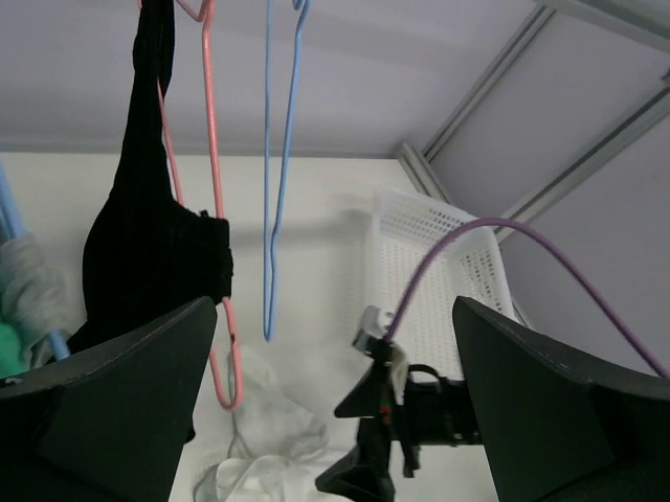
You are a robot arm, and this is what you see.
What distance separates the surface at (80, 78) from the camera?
57.1 centimeters
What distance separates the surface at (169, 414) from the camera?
11.0 centimeters
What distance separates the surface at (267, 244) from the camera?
68.2 centimeters
